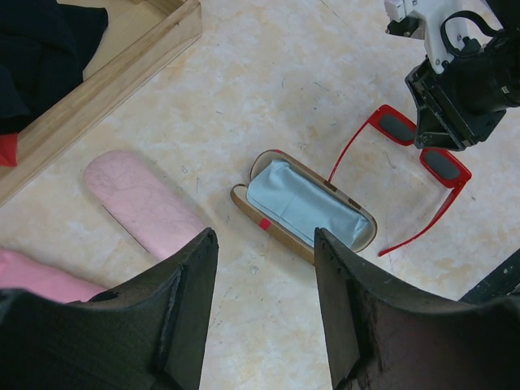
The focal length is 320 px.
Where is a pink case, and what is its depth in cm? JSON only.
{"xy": [159, 221], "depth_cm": 32.7}
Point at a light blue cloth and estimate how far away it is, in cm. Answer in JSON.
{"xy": [284, 195], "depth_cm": 36.7}
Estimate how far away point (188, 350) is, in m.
0.097
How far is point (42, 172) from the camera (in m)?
0.361
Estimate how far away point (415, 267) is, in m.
0.388
